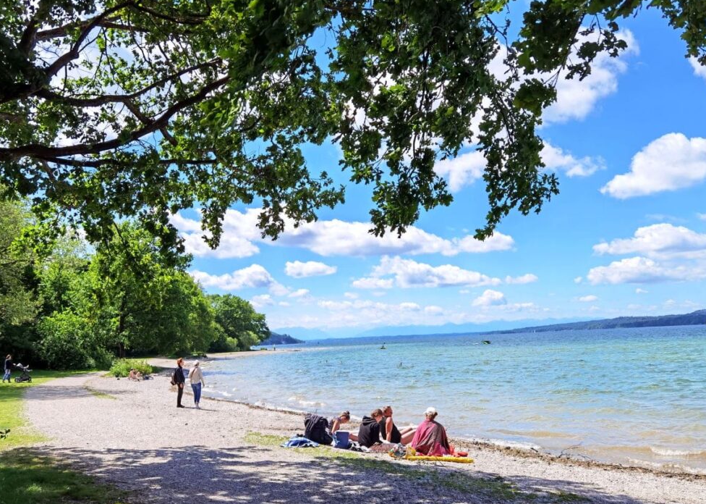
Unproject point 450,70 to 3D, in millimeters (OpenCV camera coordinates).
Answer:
(997, -1857, 5207)

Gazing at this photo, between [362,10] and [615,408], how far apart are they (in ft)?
67.6

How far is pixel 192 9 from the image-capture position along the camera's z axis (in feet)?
31.5

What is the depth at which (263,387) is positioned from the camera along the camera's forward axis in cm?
3533

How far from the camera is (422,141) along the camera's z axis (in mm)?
6532

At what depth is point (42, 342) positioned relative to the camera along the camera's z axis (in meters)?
38.6

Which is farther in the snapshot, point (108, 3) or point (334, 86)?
point (108, 3)

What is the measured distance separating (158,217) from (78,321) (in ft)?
112

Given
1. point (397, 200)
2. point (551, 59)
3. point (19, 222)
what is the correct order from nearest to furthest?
point (551, 59) < point (397, 200) < point (19, 222)

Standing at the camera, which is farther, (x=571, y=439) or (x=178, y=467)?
(x=571, y=439)

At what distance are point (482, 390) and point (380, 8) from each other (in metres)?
26.5

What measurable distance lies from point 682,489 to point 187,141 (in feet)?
40.1

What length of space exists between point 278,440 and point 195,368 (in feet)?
25.6

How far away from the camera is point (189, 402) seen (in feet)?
76.2

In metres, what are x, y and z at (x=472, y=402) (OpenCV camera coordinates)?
(5.65, 7.11, 24.00)

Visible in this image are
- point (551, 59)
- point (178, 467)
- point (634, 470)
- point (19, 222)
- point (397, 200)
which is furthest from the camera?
point (19, 222)

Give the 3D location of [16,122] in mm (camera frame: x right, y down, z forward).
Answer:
(-5884, -2262, 8902)

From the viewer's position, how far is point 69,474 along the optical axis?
8.15m

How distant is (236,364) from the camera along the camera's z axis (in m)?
68.0

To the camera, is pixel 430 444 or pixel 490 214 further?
pixel 430 444

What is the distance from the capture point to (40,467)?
8563 mm

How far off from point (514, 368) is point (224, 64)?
139ft

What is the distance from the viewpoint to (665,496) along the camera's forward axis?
9.53 m
